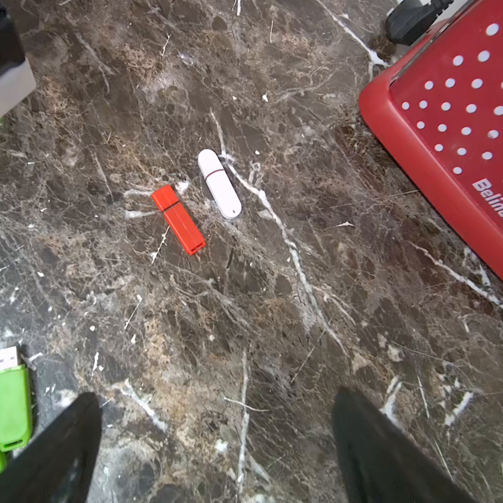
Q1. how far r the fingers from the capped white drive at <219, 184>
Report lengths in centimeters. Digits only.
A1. 17.7

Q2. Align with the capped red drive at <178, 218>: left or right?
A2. left

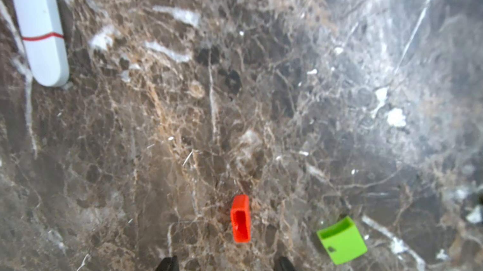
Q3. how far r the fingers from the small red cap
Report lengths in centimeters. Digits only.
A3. 2.6

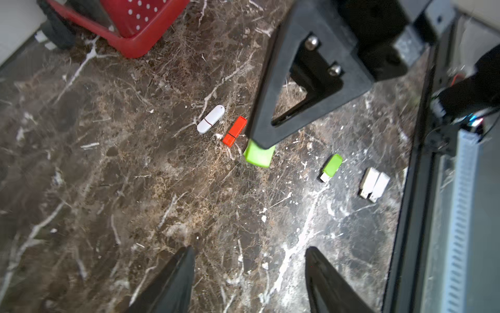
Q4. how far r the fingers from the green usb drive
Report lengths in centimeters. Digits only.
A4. 5.8

